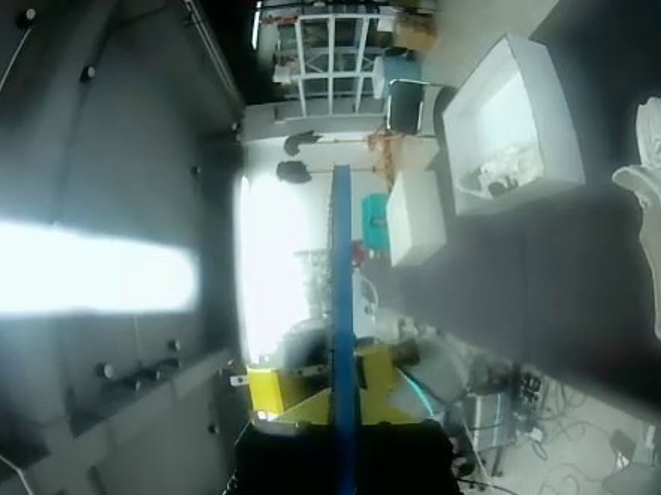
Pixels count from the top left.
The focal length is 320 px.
From where this photo was taken, how far away is pixel 583,80? [m] Approximately 0.34 m.
Which is closer to where the photo was taken from, pixel 217,302 or pixel 519,376? Pixel 519,376 is in front.
distance from pixel 583,80 to pixel 217,302? [m] I'd say 4.69 m.
